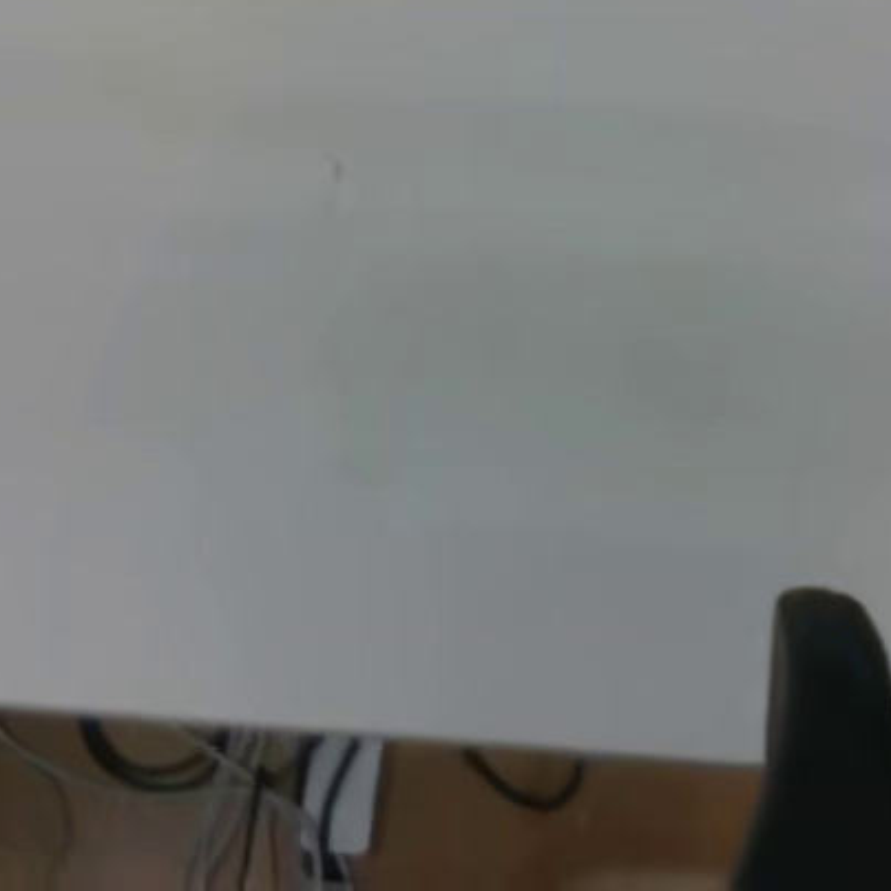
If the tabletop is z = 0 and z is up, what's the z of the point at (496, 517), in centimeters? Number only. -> 0.0
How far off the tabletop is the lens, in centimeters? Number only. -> 48.8
